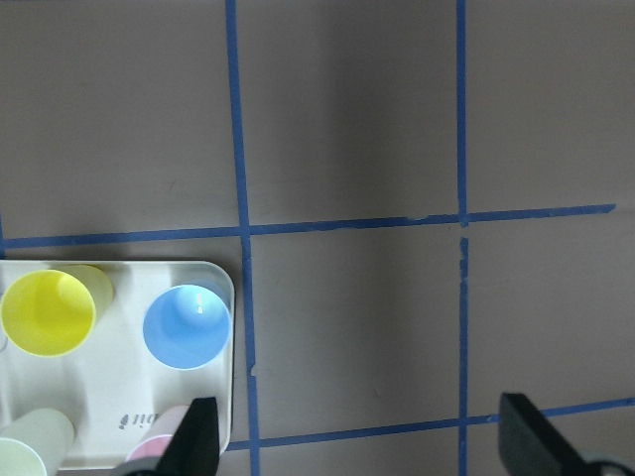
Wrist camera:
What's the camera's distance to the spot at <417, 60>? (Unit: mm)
485 mm

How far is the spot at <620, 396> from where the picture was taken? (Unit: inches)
22.1 in

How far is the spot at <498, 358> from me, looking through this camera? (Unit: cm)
53.5 cm

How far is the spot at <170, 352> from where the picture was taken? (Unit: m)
0.419 m

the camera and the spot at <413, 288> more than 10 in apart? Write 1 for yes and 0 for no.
1

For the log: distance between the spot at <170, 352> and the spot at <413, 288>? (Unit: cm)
26.2 cm

